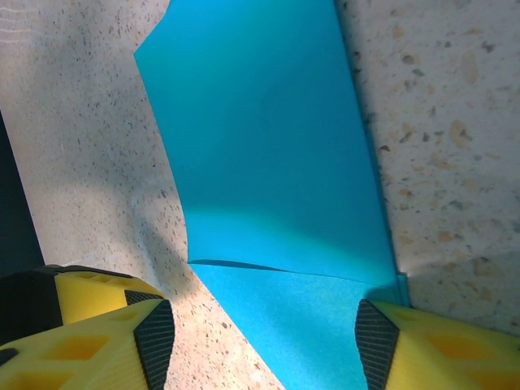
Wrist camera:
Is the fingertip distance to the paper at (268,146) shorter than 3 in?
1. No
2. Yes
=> 2. Yes
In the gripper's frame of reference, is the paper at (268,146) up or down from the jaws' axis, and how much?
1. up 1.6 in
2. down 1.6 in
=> 1. up 1.6 in
